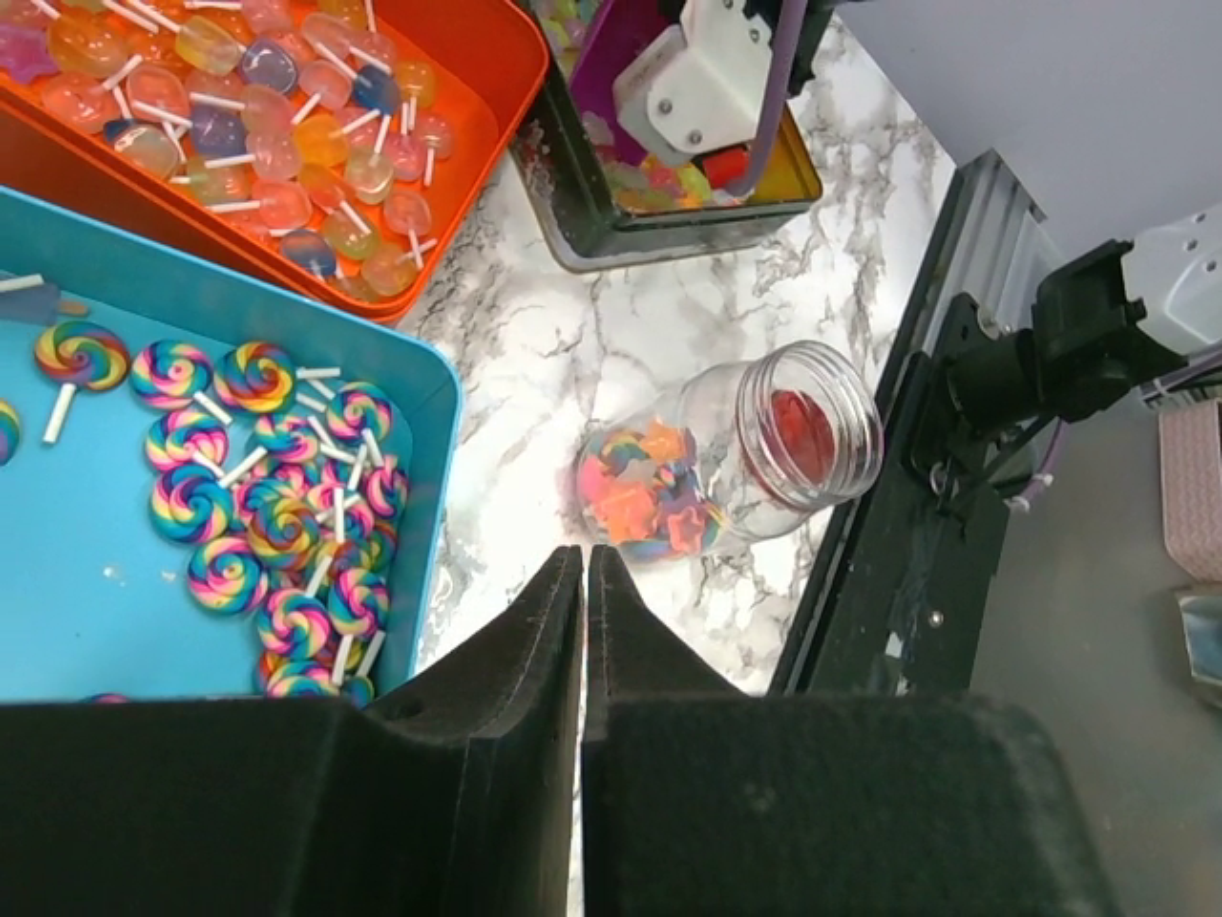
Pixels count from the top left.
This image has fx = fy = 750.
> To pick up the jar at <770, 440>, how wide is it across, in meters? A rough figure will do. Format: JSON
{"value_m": 0.07}
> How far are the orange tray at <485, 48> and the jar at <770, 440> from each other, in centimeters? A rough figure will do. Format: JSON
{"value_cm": 25}
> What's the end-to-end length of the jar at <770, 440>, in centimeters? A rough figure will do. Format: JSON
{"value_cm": 13}
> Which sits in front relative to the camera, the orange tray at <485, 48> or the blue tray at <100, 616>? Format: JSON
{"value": "blue tray"}
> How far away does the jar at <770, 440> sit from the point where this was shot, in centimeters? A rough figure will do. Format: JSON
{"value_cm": 26}
